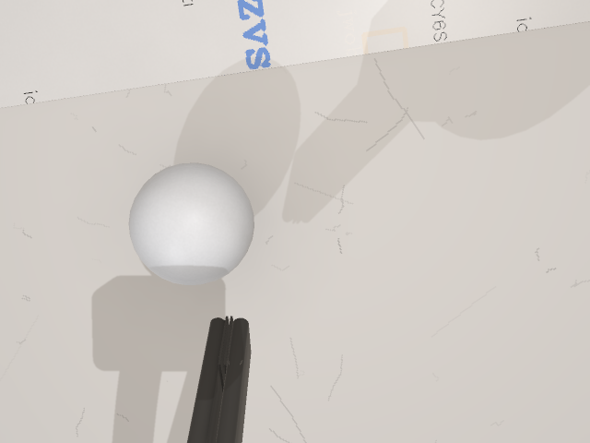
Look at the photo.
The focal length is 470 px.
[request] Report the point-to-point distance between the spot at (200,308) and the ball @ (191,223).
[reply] 5.6 cm
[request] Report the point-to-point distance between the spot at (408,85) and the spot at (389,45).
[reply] 1.5 cm
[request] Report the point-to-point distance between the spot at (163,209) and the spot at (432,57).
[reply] 10.5 cm
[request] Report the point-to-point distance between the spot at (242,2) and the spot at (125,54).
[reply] 4.5 cm
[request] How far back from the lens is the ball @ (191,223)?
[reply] 13.4 cm
